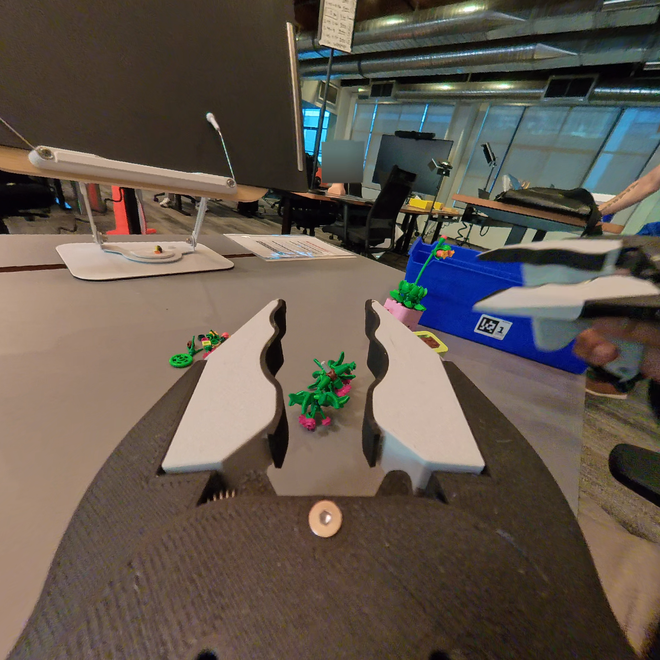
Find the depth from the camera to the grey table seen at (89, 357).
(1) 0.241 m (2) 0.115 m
1

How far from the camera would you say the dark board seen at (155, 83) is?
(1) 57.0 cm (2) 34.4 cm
2

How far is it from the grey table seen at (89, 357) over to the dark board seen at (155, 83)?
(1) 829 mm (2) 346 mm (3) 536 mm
2

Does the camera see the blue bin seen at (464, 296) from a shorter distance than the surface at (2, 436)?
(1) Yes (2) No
2

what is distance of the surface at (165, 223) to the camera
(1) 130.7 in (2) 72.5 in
1

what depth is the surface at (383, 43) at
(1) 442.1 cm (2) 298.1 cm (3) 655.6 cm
1

